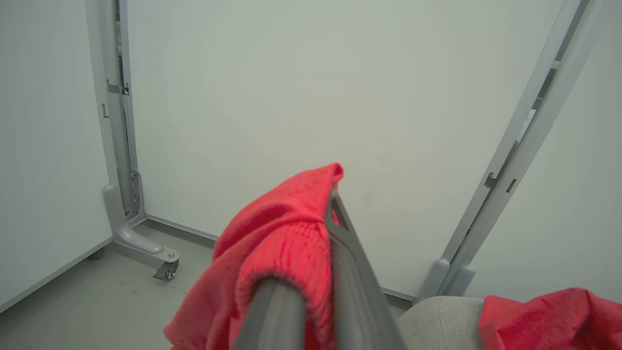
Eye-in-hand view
The range from the camera to the surface at (546, 49) is 446 mm.
Along the camera's viewing axis, the surface at (327, 72) is 541 mm out.
The depth of the surface at (306, 114) is 585 mm.
Between the surface at (538, 122) and the surface at (481, 312), the one lying at greater depth is the surface at (538, 122).
The distance from the camera to the surface at (348, 29) is 502 mm.
Relative to the camera, the surface at (129, 52) sits at a depth of 615 mm.
